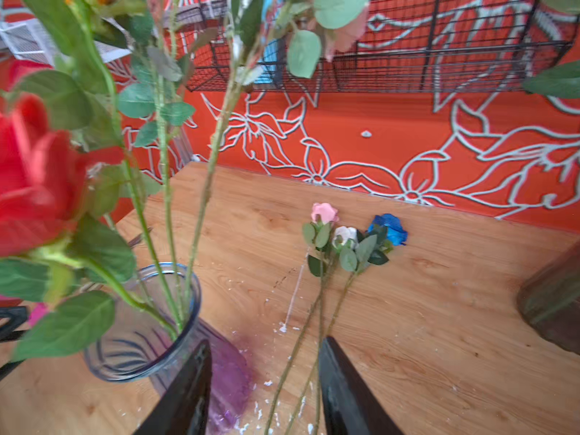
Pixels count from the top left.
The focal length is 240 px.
### To centre the red-orange rose seen at [2, 180] by trimming the frame, which side should I trim, right or left?
Right

### Answer true or false: the red-orange rose seen at [2, 180] is to the right of the blue rose seen at [392, 227].
False

### If the true camera distance of the blue rose seen at [392, 227] were mistakenly recorded as the distance of the red-orange rose seen at [2, 180], would the recorded value for the red-orange rose seen at [2, 180] be too low or too high?
Too high

